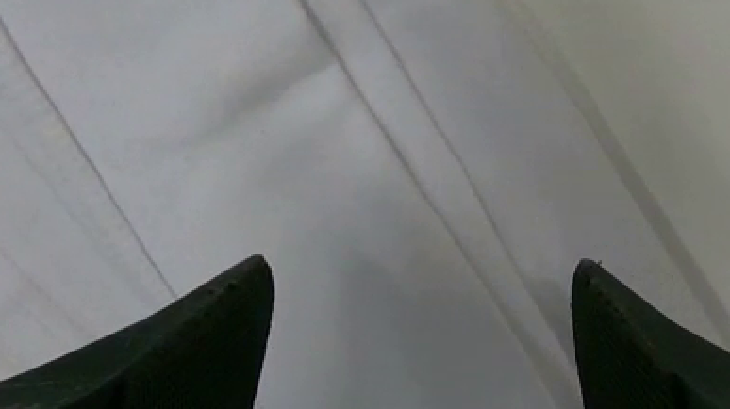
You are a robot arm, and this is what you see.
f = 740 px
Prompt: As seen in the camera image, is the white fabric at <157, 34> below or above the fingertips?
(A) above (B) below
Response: (A)

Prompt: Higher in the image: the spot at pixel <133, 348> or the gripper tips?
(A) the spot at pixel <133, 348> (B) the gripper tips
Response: (B)

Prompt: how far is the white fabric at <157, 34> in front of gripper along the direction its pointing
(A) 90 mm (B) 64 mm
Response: (B)

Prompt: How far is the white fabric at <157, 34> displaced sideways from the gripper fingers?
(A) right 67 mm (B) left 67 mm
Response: (B)

